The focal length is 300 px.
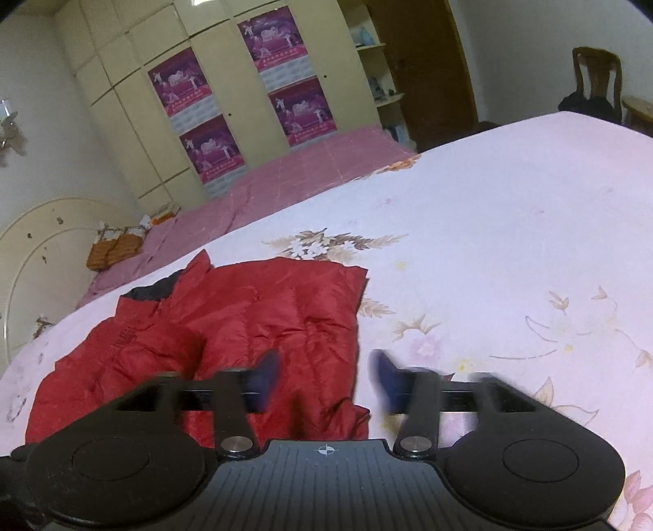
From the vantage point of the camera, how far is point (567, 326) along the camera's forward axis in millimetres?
179

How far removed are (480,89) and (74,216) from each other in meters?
3.636

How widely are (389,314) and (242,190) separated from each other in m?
1.568

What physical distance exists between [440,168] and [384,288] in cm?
26.4

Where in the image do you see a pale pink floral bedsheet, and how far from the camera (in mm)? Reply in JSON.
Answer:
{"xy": [510, 229], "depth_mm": 279}

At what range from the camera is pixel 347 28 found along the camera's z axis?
65.34 inches

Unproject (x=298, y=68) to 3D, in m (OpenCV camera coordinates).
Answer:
(-0.219, -1.577, 1.839)

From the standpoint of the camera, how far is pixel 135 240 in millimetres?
1652

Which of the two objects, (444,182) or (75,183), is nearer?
(444,182)

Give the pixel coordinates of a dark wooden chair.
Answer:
[596,82]

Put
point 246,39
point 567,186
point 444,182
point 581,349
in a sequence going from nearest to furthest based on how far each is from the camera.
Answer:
point 581,349 → point 567,186 → point 444,182 → point 246,39

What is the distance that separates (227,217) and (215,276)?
44.52 inches

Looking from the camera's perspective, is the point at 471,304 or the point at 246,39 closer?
the point at 471,304

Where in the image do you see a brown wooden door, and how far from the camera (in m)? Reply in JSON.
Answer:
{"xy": [425, 70], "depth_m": 2.219}

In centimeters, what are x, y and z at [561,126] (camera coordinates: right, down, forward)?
(47.0, -31.5, 41.9)

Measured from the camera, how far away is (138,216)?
6.995 ft

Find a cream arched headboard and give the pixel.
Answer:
[45,241]

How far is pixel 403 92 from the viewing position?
7.702 feet

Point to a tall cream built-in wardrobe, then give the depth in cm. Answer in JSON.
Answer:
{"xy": [135, 135], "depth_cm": 187.9}

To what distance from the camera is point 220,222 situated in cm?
141.3

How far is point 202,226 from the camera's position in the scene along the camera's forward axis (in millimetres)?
1510

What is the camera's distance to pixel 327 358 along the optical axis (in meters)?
0.229
